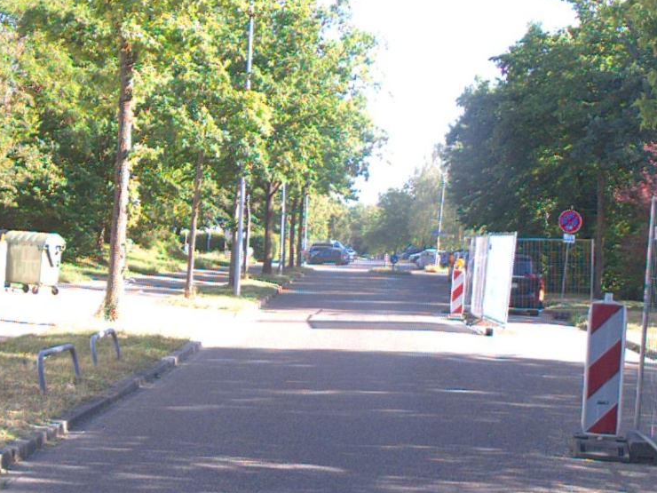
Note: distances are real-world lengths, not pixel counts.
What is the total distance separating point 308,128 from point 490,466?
151 feet

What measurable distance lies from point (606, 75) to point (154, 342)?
102 feet

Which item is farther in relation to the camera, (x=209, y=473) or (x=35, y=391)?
(x=35, y=391)

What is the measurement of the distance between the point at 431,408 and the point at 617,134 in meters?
33.7

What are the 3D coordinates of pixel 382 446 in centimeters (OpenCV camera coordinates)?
(42, 151, 1147)

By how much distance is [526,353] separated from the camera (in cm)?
2333

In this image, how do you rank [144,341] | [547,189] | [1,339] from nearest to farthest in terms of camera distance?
[1,339]
[144,341]
[547,189]

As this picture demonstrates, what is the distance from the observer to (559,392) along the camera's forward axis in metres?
16.7

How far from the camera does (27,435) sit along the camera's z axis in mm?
10832

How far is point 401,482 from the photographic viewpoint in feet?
32.0

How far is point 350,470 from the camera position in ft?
33.8

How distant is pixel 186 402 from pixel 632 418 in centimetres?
436

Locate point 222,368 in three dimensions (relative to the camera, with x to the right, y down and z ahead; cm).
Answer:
(-140, 152, 1876)

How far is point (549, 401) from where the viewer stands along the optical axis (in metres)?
15.5

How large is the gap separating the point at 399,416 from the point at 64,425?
3.34 meters

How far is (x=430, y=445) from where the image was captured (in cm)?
1169

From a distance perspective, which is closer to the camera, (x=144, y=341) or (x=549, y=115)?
(x=144, y=341)

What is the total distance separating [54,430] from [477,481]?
3.55 m

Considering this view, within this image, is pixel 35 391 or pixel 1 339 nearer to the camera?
pixel 35 391

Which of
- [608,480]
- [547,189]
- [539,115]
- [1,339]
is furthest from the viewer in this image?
[547,189]

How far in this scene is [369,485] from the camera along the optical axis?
9588 millimetres

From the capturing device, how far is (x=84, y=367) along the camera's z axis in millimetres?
16487

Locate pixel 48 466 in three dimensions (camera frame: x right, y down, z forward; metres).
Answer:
(-1.98, 1.49, 10.05)
